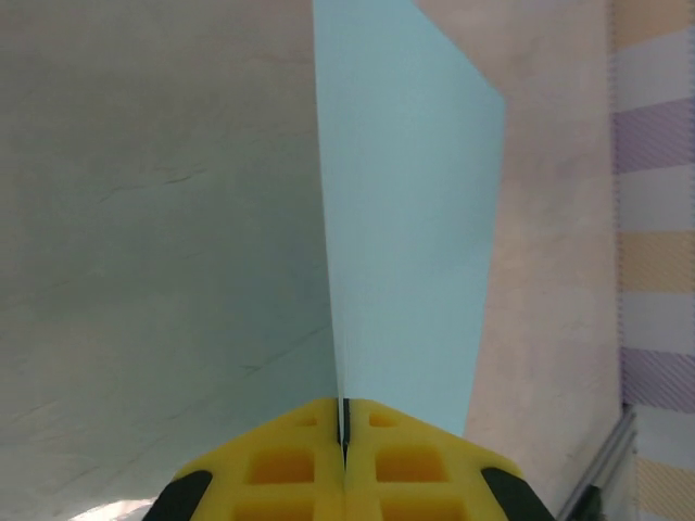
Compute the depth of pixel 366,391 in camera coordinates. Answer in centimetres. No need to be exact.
21 cm.
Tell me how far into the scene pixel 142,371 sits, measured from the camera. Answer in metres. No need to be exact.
0.14 m.
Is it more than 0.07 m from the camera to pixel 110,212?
Yes.
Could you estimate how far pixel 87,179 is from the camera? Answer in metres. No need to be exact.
0.13 m.
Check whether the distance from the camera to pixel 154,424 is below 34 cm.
Yes.
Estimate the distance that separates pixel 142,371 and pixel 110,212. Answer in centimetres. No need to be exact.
5 cm.
